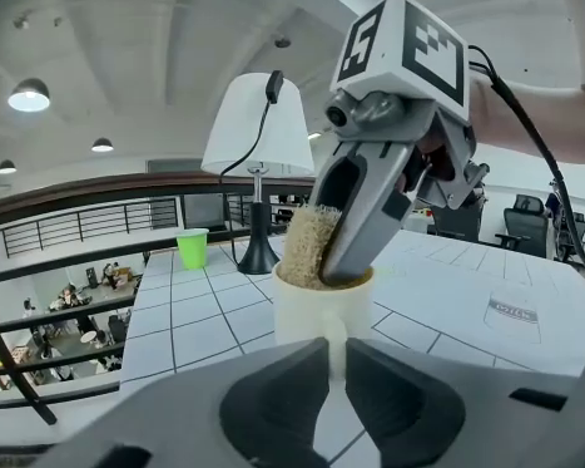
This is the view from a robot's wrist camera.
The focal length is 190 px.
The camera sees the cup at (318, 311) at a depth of 11.6 cm.
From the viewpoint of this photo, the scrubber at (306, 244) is 12.6 cm away.
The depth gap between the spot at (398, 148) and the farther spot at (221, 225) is 625.5 cm.
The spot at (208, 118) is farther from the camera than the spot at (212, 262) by 478.3 cm.
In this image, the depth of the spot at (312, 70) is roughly 315.3 cm.
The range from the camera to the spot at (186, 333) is 20.3 cm.
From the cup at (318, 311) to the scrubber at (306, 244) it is 4.5 cm.
